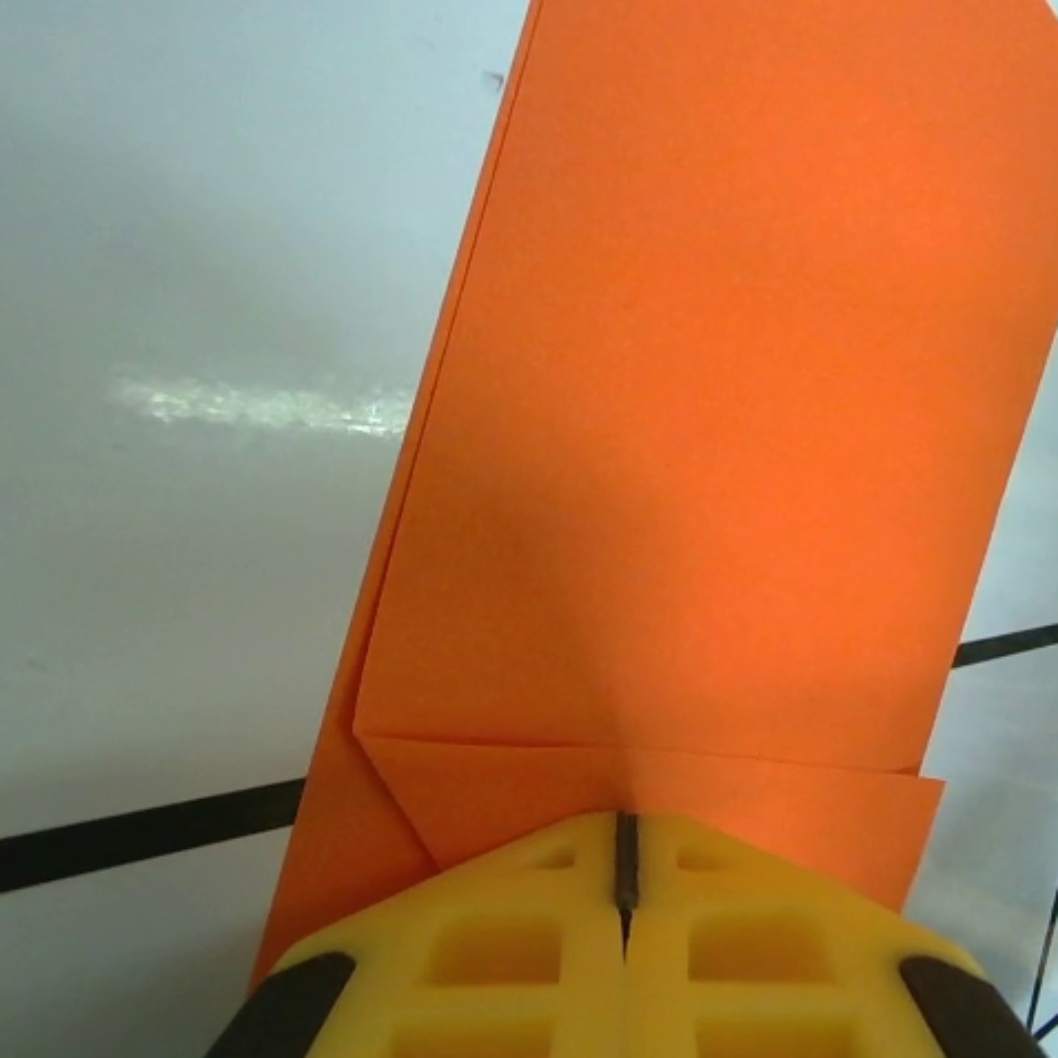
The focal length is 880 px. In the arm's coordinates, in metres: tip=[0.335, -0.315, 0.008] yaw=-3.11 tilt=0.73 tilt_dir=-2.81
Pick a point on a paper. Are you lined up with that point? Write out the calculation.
Paper: pixel (730, 400)
Going straight down, the gripper lands at: (613, 848)
Gap right in the image ≈ 0.015 m
Gap up in the image ≈ 0.047 m
Image right, in the arm's axes = (cos(yaw), sin(yaw)) = (cos(-3.11), sin(-3.11)) = (-1.000, -0.032)
Image up, in the arm's axes = (-sin(yaw), cos(yaw)) = (0.032, -1.000)
Move = gap right × image right + gap up × image up = 0.015 × (-1.000, -0.032) + 0.047 × (0.032, -1.000) = (-0.013, -0.047) m
New position = tip + move = (0.335, -0.315) + (-0.013, -0.047) = (0.322, -0.362) m
Distance to move = √((-0.013)² + (-0.047)²) = 0.049 m
Lined up (within 0.02 m)? 0.049 ≥ 0.02, so no
